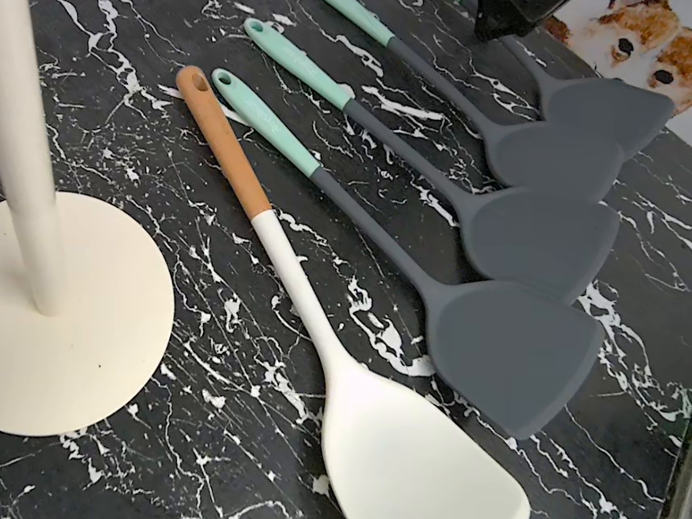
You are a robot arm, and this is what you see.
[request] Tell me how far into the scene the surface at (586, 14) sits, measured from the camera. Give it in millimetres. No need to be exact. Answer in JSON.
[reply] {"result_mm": 619}
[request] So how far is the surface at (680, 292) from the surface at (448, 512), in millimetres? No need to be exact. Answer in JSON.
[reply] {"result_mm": 315}
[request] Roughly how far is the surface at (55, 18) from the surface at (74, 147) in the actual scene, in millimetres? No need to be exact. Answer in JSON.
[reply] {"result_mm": 110}
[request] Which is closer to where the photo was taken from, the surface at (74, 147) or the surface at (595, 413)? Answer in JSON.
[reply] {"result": "surface at (74, 147)"}
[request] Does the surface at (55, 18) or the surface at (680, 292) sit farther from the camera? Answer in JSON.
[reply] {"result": "surface at (680, 292)"}
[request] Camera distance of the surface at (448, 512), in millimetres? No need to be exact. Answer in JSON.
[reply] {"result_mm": 294}
